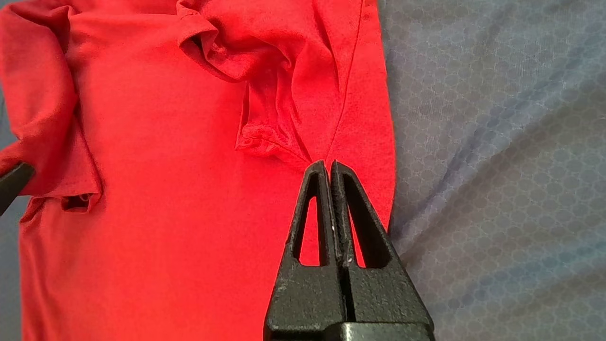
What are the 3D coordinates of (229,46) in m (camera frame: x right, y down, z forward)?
(-0.052, -0.087, 0.210)

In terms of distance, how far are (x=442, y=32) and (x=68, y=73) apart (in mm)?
354

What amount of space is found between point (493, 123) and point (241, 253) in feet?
0.626

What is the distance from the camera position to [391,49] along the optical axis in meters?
0.201

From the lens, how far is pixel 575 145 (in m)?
0.157

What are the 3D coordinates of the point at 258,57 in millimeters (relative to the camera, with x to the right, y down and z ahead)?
(-32, -80, 214)

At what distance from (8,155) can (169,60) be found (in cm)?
16.0

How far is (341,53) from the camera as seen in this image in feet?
0.645

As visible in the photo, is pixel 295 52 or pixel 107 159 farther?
pixel 107 159

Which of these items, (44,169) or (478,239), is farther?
(44,169)

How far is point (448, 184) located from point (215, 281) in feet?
0.608

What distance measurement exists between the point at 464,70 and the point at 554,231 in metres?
0.102

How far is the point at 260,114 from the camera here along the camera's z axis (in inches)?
9.09

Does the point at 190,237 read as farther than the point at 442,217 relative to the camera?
Yes

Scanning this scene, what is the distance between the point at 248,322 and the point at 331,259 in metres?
0.175

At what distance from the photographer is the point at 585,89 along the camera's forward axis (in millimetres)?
156

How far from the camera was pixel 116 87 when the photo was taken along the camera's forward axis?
29.6 centimetres

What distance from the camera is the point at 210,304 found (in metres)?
0.240

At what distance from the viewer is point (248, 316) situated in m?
0.226

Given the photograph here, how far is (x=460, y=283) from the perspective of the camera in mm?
175

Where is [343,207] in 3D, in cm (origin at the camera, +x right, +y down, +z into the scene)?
(1.3, 1.2, 10.0)
